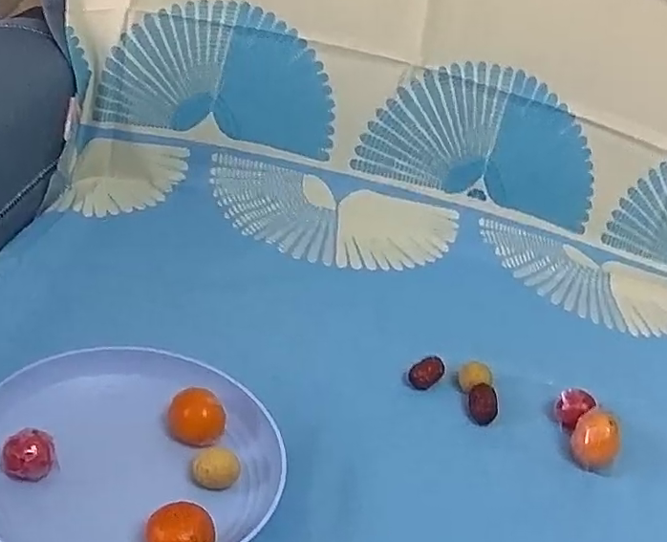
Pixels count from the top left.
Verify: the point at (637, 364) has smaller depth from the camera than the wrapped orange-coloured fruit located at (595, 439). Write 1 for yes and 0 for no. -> 0
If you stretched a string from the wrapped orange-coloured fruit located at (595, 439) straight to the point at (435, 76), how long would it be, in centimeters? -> 42.9 centimeters
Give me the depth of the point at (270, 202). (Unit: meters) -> 0.760 meters
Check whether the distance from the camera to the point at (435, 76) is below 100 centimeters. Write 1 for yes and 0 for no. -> 1
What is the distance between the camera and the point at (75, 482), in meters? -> 0.397 meters
